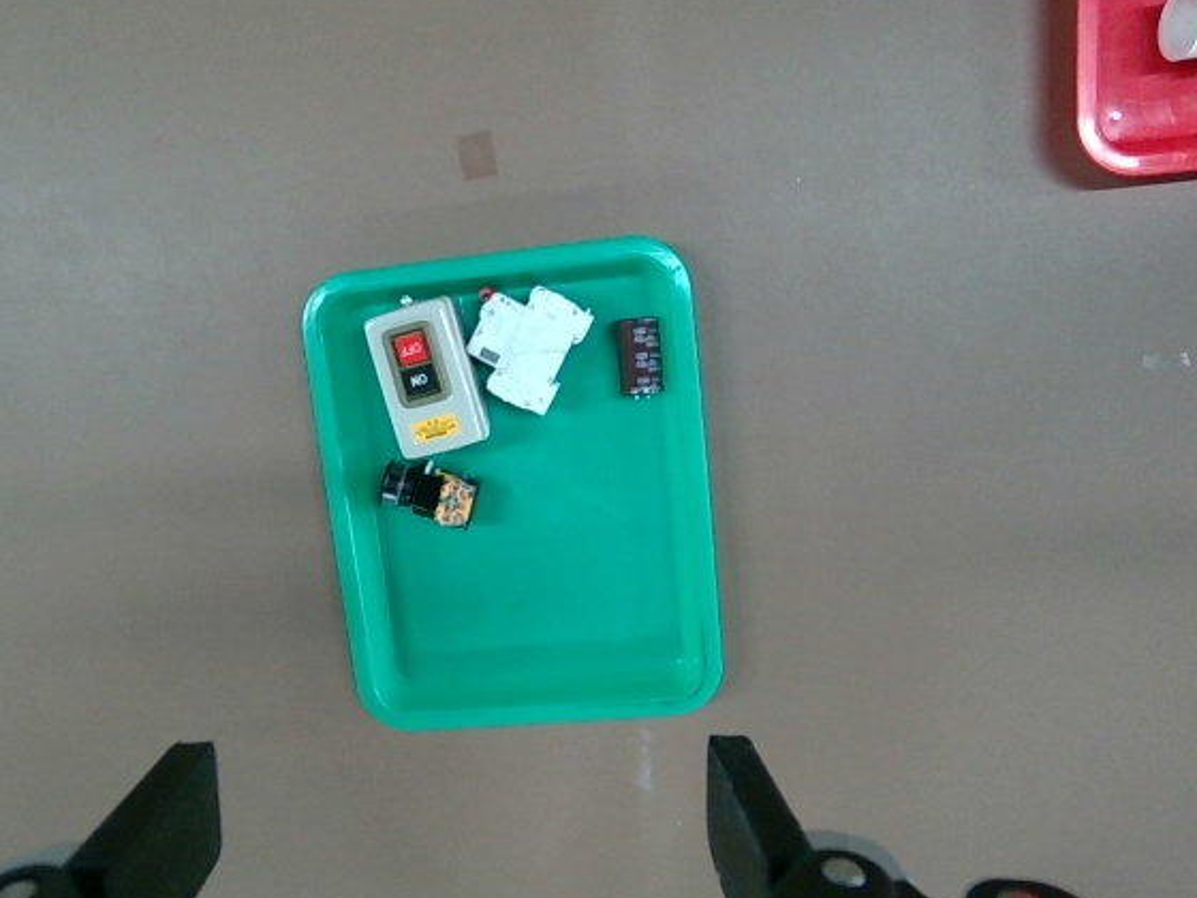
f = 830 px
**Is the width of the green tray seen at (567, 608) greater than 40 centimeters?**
no

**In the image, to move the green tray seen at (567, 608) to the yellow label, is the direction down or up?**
up

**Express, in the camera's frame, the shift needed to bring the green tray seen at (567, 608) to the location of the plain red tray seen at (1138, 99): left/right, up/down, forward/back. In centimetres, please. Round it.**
35 centimeters right, 34 centimeters up, 9 centimeters back

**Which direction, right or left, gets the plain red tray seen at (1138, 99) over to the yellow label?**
left

